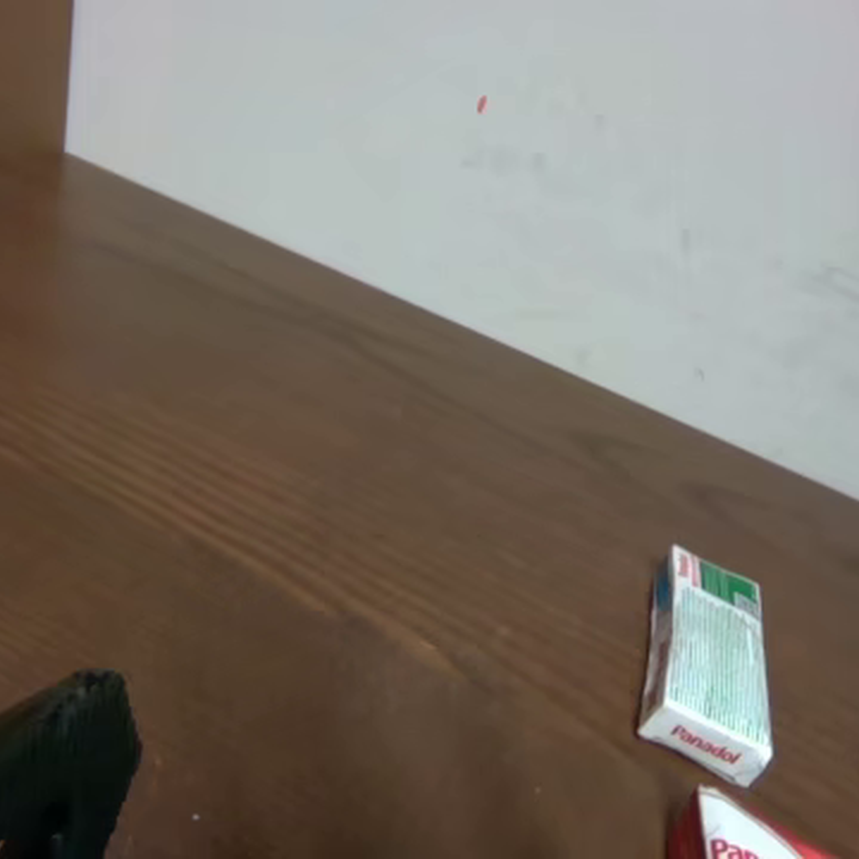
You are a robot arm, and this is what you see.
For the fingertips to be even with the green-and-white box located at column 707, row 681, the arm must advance 0.178 meters.
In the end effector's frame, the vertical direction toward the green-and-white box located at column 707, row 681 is down.
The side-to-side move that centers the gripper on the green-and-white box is 0.096 meters right.
